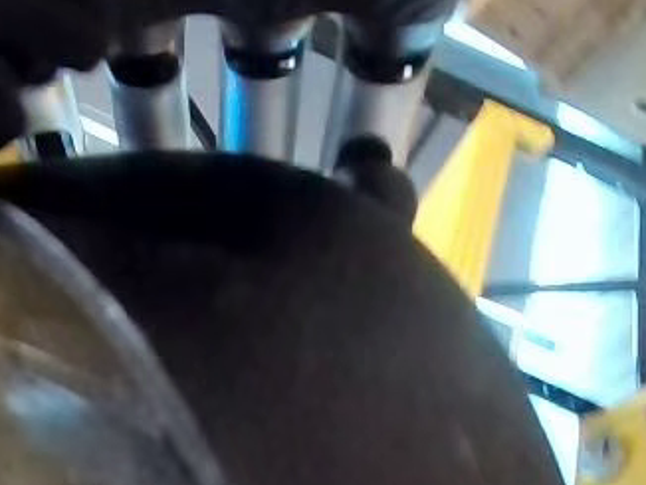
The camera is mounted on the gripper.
What is the depth value of the surface at column 44, row 78? Round it. Use a full sentence. Looking through the camera, the surface at column 44, row 78 is about 0.06 metres away.
What is the depth value of the surface at column 458, row 434? Round it. Use a full sentence. Looking through the camera, the surface at column 458, row 434 is about 0.07 metres away.
What is the depth value of the surface at column 466, row 325? Round it. Use a full sentence. Looking through the camera, the surface at column 466, row 325 is about 0.09 metres away.
What is the depth value of the surface at column 248, row 109? Round it. Use a full sentence. Looking through the camera, the surface at column 248, row 109 is about 0.13 metres away.
What is the depth value of the surface at column 490, row 339? Round it. Use a full sentence. Looking through the camera, the surface at column 490, row 339 is about 0.09 metres away.
What is the depth value of the surface at column 294, row 189? Round it. Use a full sentence. Looking through the camera, the surface at column 294, row 189 is about 0.08 metres away.
Could you check if the surface at column 383, row 355 is closer to the camera than 0.17 metres? (yes/no) yes
